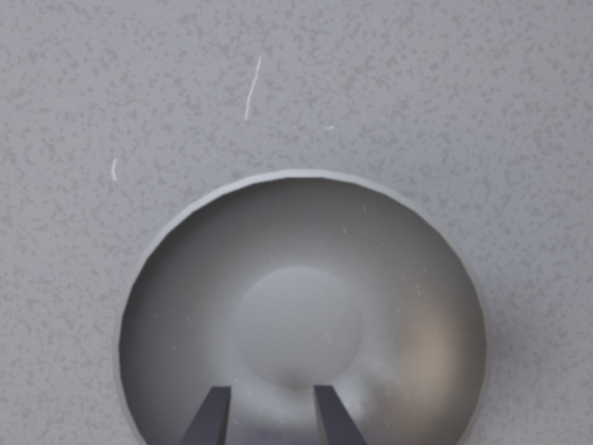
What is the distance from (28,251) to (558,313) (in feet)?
0.929

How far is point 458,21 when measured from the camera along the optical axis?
0.228 metres

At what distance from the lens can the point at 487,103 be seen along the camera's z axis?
0.234 m

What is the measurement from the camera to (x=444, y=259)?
0.210 m

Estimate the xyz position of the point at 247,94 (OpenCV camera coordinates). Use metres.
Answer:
(-0.025, -0.063, 0.229)

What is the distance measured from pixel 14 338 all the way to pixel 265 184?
0.165 m

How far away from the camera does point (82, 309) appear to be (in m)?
0.239

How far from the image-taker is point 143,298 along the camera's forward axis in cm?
20.8

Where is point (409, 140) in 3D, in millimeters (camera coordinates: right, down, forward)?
(57, -41, 235)

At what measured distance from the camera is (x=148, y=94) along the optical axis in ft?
0.743

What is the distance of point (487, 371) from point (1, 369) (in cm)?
24.9

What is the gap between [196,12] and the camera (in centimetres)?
22.3

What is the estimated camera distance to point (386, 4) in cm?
22.6

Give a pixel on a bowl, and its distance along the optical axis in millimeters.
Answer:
(301, 320), 241 millimeters
